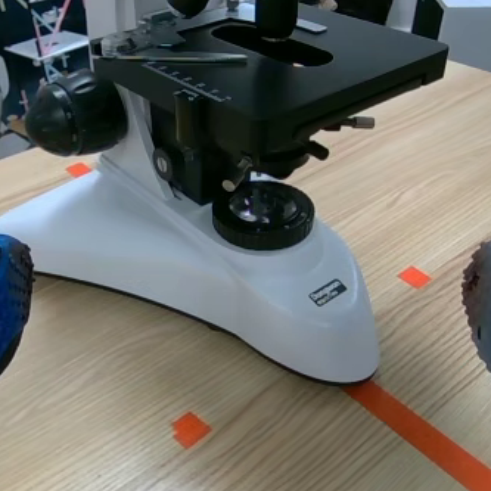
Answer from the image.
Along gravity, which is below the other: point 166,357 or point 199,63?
point 166,357
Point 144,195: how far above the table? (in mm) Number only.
70
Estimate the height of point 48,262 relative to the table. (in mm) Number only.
28
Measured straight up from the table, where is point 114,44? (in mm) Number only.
188
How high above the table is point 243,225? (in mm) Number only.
85
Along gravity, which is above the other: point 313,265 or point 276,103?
point 276,103
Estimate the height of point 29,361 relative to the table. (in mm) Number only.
0
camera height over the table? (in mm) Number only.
289
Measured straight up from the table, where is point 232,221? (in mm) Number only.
84
